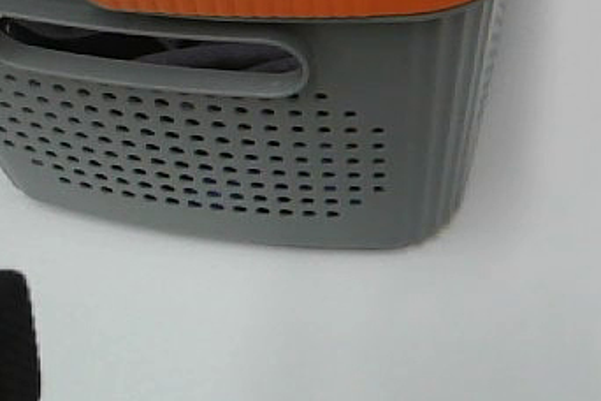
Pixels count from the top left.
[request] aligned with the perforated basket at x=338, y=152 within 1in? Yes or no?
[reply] no
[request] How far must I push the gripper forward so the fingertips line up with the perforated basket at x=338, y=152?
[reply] 208mm
